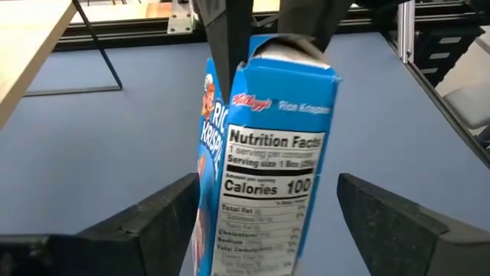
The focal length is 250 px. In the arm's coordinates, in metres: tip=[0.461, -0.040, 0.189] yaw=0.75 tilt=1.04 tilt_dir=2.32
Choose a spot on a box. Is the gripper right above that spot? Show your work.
Box: at (263, 180)
Where the gripper would land: (270, 183)
Gap right in the image ~ -0.004 m
Gap up in the image ~ -0.013 m
Image right, in the arm's axes = (cos(yaw), sin(yaw)) = (cos(0.75), sin(0.75)) = (0.732, 0.682)
Image up, in the arm's axes = (-sin(yaw), cos(yaw)) = (-0.682, 0.732)
Move = gap right * image right + gap up * image up = -0.004 * (0.732, 0.682) + (-0.013) * (-0.682, 0.732) = (0.006, -0.012) m
New position = tip + move = (0.461, -0.040) + (0.006, -0.012) = (0.467, -0.052) m
Length of the move = sqrt(0.006**2 + (-0.012)**2) = 0.013 m
Lined up (within 0.02 m)? 0.013 < 0.02, so yes
